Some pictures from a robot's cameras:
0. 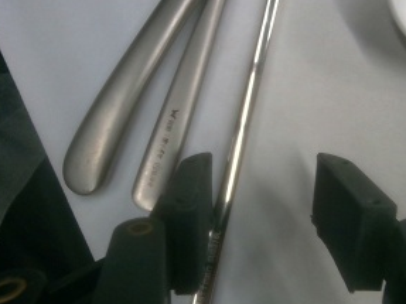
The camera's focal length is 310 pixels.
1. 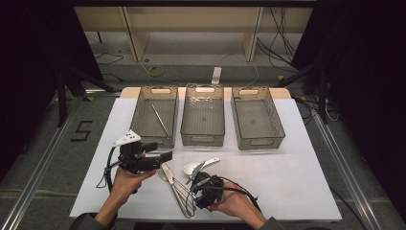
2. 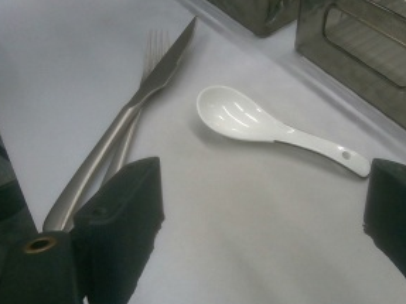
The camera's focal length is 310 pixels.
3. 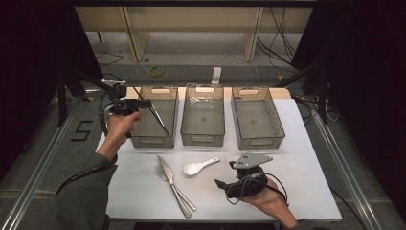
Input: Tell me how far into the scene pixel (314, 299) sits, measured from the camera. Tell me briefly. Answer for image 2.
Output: Along the camera's viewing axis, pixel (314, 299) is 165 millimetres out.
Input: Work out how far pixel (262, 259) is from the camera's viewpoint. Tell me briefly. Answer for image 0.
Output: Looking through the camera, pixel (262, 259) is about 113 millimetres away.
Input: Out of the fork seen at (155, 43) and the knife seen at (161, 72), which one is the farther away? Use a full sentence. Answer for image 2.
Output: Of the fork seen at (155, 43) and the knife seen at (161, 72), the camera is farther from the fork.
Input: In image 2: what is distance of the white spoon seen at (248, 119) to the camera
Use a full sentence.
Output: As far as I can tell, the white spoon seen at (248, 119) is 237 millimetres from the camera.
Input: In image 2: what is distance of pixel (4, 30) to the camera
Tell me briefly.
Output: Pixel (4, 30) has a depth from the camera of 356 millimetres.
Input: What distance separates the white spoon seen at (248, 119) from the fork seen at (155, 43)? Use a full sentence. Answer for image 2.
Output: The Euclidean distance from the white spoon seen at (248, 119) to the fork seen at (155, 43) measures 142 millimetres.
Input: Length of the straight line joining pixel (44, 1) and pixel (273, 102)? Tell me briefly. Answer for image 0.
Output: The distance of pixel (44, 1) from pixel (273, 102) is about 98 millimetres.
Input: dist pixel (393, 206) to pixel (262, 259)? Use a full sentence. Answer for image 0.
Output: The direct distance between pixel (393, 206) and pixel (262, 259) works out to 60 millimetres.
